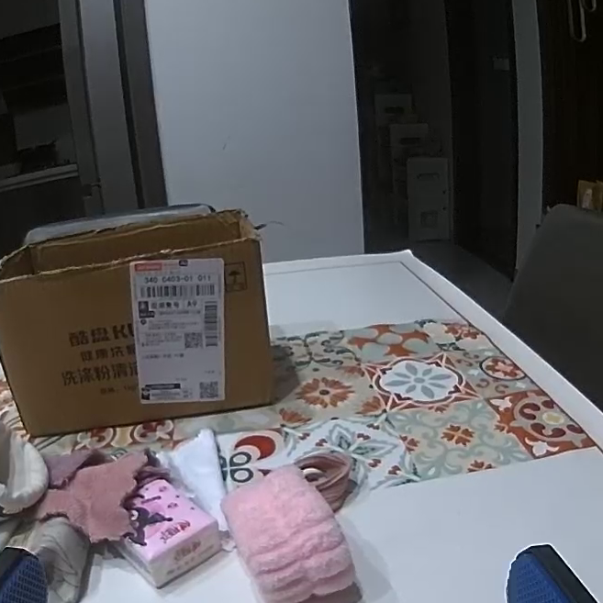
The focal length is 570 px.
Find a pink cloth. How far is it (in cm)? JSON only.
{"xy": [290, 538], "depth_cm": 28.2}
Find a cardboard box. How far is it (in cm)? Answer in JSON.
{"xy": [71, 306], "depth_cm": 42.7}
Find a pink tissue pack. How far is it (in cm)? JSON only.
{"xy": [177, 538], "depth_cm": 32.0}
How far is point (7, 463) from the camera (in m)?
0.362
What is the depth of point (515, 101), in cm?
248.0
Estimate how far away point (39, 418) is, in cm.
47.0
